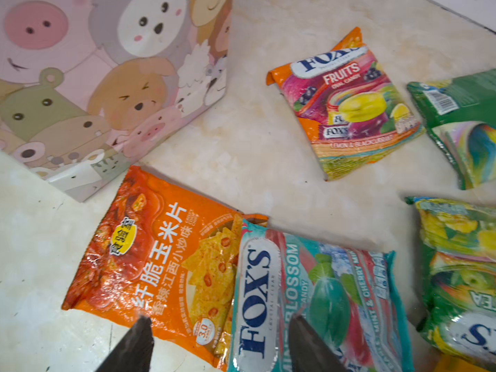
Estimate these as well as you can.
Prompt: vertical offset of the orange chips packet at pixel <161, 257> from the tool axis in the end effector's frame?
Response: 2.0 in down.

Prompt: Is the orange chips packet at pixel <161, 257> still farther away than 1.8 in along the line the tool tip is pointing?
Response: Yes.

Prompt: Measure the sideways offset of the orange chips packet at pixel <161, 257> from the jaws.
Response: 2.1 in to the left.

